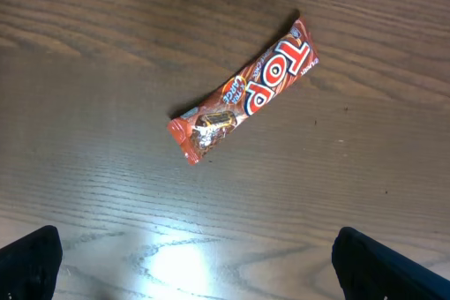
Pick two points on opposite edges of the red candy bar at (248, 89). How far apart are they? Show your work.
Physical size ≈ 16.8 cm
Edge pixels: (180, 144), (311, 40)
Size in the image = √((311 − 180)² + (144 − 40)²) = 167 px
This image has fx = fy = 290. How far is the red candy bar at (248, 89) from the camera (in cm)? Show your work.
Depth = focal length × physical size ÷ size in the image = 290 × 16.8 ÷ 167 = 29.2 cm
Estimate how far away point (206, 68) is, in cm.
29.8
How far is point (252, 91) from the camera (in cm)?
28.3
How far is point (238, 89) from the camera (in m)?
0.290
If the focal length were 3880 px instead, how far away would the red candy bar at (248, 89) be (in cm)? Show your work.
Depth = focal length × physical size ÷ size in the image = 3880 × 16.8 ÷ 167 = 390.3 cm
